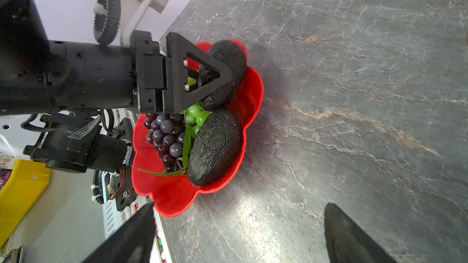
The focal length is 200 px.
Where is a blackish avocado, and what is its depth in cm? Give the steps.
Location: (219, 141)
Endpoints: (202, 185), (231, 112)
Apparent size = sqrt((231 - 202)^2 + (185 - 112)^2) = 79 px
True size ≈ 8.6 cm
Depth = focal length * true size / apparent size = 200 * 8.6 / 79 = 21.8 cm
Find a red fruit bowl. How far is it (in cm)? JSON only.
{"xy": [172, 191], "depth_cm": 27.6}
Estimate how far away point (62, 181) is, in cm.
54.2
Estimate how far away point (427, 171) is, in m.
0.170
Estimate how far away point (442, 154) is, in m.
0.170
